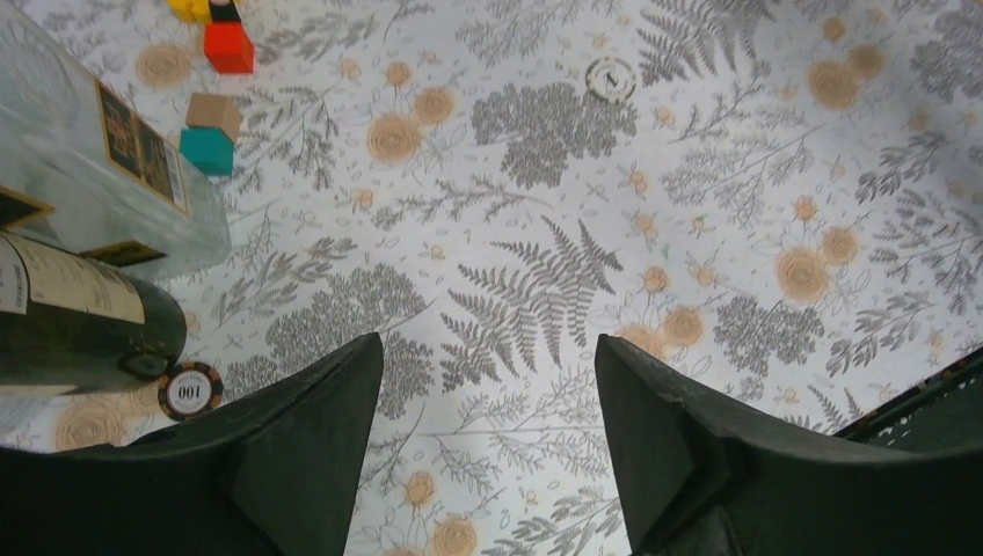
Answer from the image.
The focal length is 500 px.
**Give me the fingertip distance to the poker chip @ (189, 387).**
about 26.9 cm

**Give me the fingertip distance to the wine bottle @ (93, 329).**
about 21.8 cm

